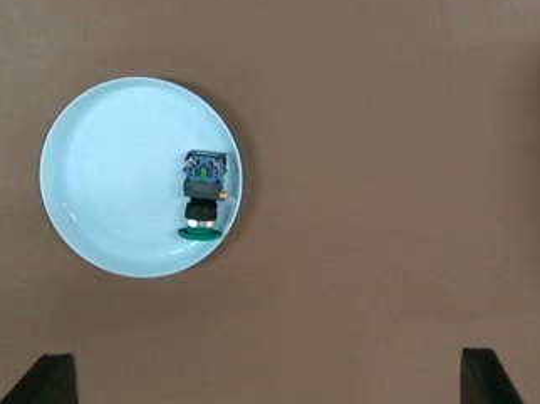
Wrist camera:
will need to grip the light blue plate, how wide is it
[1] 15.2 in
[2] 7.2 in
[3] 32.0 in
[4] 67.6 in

[2]

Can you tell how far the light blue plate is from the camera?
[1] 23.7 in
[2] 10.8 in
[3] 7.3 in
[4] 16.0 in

[1]

